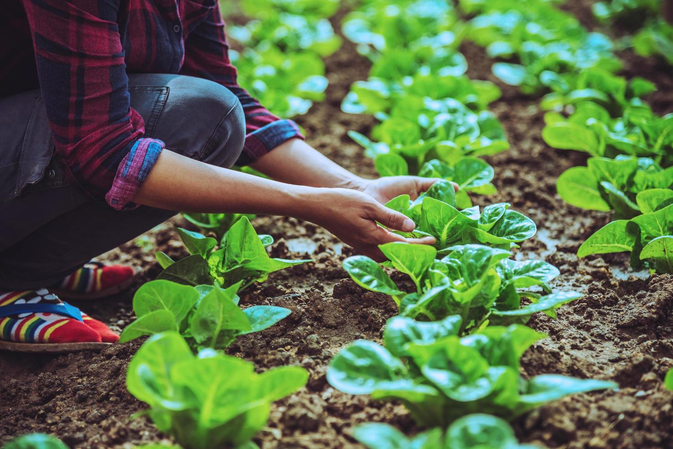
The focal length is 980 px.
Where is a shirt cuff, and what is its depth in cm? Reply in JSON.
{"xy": [133, 172], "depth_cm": 131.9}
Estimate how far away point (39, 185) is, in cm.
139.4
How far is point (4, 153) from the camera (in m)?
1.398
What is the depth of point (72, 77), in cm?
127.7
